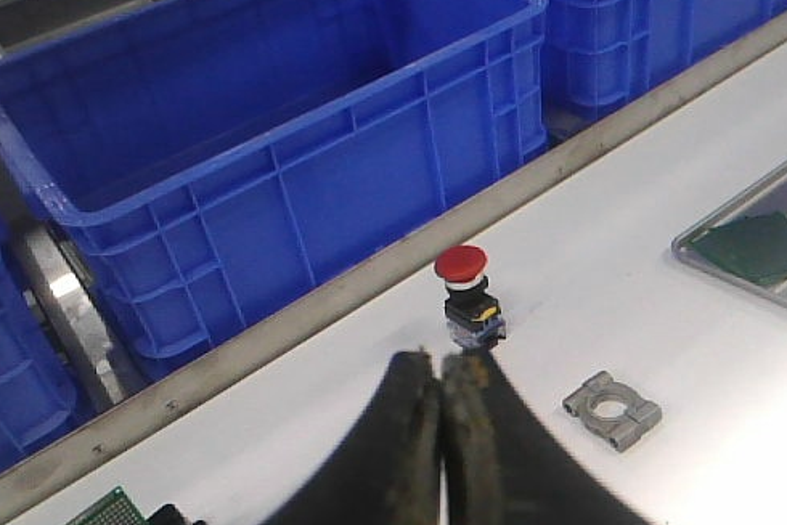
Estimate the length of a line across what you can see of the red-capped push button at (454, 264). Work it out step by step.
Real size ≈ 3.7 cm
Opposite edges: (434, 264), (485, 264)
Size in the image = 485 − 434 = 51 px
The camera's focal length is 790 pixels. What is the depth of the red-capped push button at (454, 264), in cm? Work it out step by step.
Distance from the camera = focal length × real size / size in the image = 790 × 3.7 / 51 = 57.3 cm
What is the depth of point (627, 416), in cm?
49.1
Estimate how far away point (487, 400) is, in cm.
10.1
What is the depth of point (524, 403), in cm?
10.1
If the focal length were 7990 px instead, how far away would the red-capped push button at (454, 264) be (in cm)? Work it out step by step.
Distance from the camera = focal length × real size / size in the image = 7990 × 3.7 / 51 = 579.7 cm
